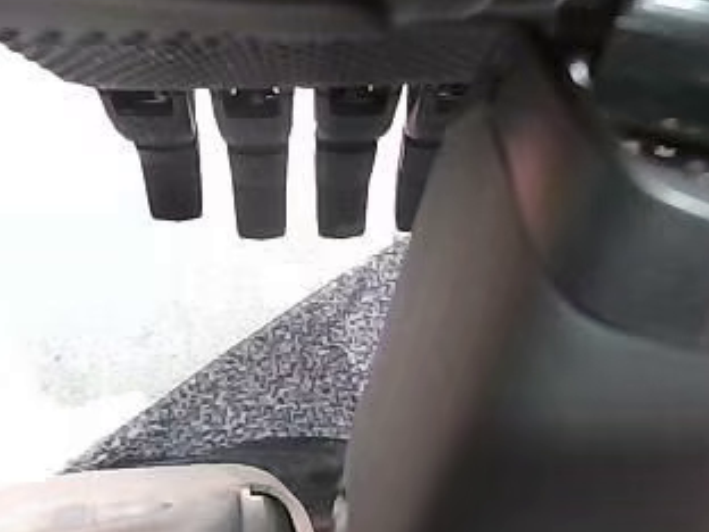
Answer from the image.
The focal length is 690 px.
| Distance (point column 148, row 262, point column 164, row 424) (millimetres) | 115 |
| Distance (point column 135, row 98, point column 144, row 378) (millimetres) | 380 |
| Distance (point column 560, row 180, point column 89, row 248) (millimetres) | 461 |
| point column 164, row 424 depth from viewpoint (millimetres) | 460 |
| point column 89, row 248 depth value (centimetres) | 48.1 |
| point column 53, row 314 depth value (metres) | 0.468 |
